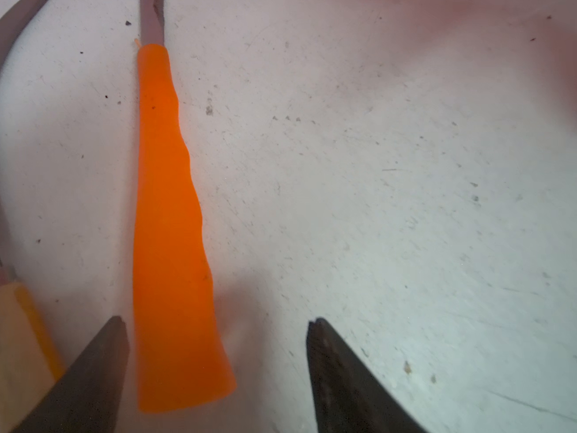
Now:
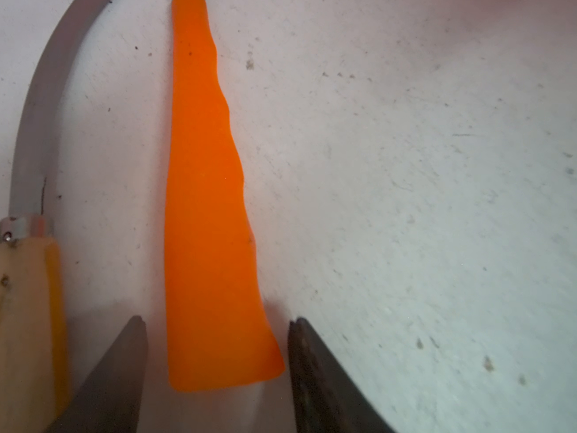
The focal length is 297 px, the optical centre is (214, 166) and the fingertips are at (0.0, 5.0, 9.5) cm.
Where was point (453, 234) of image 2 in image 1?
[381, 258]
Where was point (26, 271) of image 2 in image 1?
[3, 314]
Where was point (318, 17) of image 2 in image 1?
[269, 64]
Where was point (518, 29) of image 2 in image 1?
[437, 73]
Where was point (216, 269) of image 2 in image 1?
[176, 306]
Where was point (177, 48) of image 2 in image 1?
[142, 100]
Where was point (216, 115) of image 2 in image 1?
[177, 164]
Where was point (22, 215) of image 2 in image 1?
out of view
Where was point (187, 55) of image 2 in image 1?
[151, 109]
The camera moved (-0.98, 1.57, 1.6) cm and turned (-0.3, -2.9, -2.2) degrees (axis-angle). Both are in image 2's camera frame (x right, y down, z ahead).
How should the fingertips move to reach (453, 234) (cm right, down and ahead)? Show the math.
Same point in image 1: (381, 258)
Lens distortion: small
Corrected for the turn = (381, 258) rotated by (0.3, 2.9, 2.2) degrees = (397, 266)
Disparity in x = 397 - 453 = -56 px
Pixels from centre = 397 - 214 = 183 px
Depth = (focal length · move right - pixels from centre · move ahead) / disparity = (297 · (-0.98) - 183 · 1.6) / (-56) = (-291.06 - 292.8) / (-56) = -583.86 / (-56) = 10.4 cm
Right of the camera = (x - centre x) · depth / focal length = (453 - 214) · 10.4 / 297 = 8.4 cm
Down from the camera = (y - centre y) · depth / focal length = (234 - 166) · 10.4 / 297 = 2.4 cm
Offset = (right, down, depth) - fingertips = (8.4, 2.4, 10.4) - (0.0, 5.0, 9.5) = (8.4, -2.6, 0.9) cm
Between the fingers? no
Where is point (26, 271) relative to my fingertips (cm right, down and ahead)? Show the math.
Same point in image 1: (3, 314)
Lens distortion: small, but non-square pixels can throw off triangulation
Depth by eye ≈ 9.1 cm
Right of the camera ≈ -5.8 cm
Down from the camera ≈ 3.0 cm
Offset = (right, down, depth) - fingertips = (-5.8, 3.0, 9.1) - (0.0, 5.0, 9.5) = (-5.8, -2.0, -0.4) cm
Between the fingers? no
